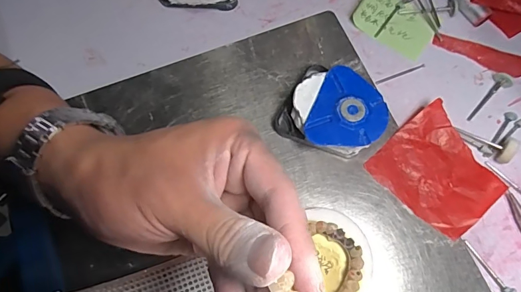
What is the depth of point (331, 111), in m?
0.272
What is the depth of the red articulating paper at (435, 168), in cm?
28.0
